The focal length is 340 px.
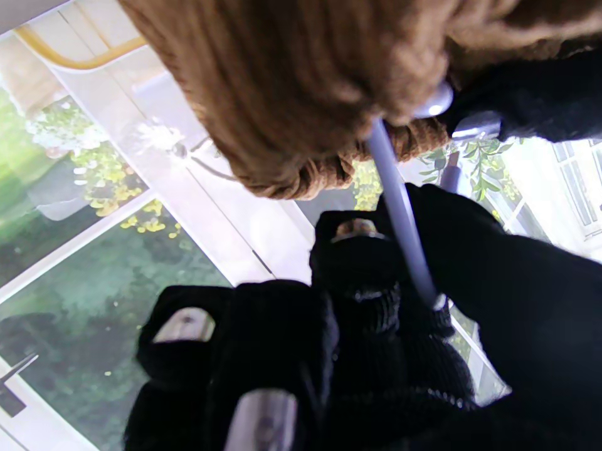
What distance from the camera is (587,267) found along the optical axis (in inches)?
2.48

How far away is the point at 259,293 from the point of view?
8.0 cm

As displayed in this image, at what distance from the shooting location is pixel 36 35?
0.374m

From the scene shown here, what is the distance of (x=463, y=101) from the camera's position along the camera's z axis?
10.0 cm

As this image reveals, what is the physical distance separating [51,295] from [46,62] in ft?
0.813

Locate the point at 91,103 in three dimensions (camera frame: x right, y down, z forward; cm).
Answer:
(-22.9, -13.4, 38.3)

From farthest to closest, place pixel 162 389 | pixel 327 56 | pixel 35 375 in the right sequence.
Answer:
pixel 35 375 → pixel 162 389 → pixel 327 56

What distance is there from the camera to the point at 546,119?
0.089 m

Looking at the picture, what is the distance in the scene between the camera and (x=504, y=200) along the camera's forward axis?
640mm

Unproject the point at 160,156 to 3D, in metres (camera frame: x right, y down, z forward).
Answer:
(-0.161, -0.080, 0.402)

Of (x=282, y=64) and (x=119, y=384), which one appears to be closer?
(x=282, y=64)

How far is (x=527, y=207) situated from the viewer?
67.4 cm

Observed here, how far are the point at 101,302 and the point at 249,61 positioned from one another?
1.297 feet

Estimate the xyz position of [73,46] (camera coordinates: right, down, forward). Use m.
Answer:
(-0.248, -0.196, 0.381)

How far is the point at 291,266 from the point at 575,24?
407mm

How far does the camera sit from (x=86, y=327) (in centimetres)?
37.7

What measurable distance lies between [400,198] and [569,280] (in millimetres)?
45

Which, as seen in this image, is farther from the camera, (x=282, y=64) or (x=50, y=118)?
(x=50, y=118)

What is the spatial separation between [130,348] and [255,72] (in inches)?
16.06

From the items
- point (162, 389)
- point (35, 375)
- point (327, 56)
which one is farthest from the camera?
point (35, 375)

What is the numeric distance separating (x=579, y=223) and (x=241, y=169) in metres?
0.925

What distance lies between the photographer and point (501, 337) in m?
0.070

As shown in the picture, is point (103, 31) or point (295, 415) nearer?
point (295, 415)
